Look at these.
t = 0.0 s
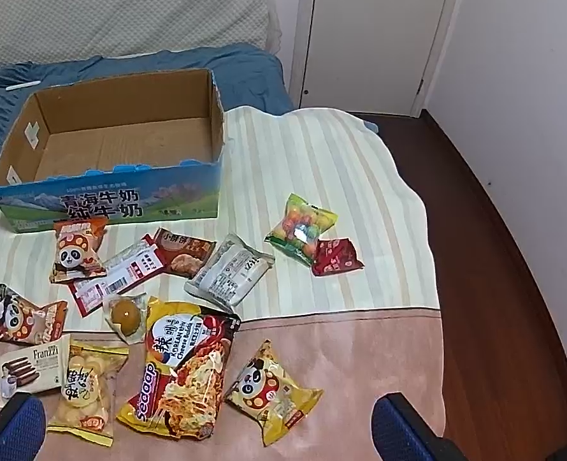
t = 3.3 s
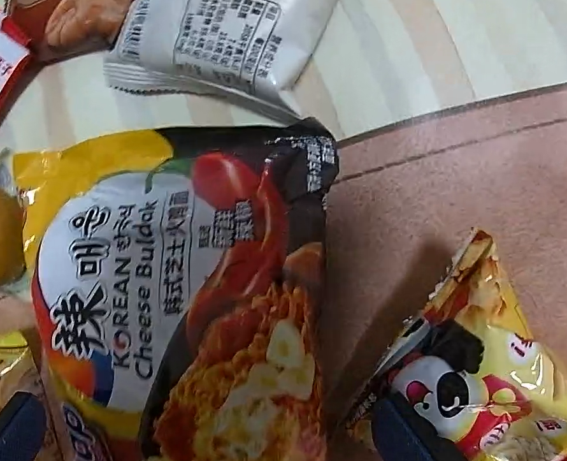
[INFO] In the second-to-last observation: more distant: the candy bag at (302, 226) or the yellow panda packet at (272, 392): the candy bag
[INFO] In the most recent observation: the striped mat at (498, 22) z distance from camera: 14.2 cm
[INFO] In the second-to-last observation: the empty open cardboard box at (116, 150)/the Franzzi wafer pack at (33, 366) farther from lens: the empty open cardboard box
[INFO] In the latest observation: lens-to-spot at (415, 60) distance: 14.5 cm
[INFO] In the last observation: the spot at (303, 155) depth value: 12.1 cm
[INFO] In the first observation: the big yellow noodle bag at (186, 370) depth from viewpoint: 43.3 cm
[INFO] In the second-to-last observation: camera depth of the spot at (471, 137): 205.1 cm
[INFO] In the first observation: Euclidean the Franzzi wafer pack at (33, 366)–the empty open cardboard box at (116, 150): 41.2 cm
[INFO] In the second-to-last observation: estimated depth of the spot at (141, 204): 53.0 cm
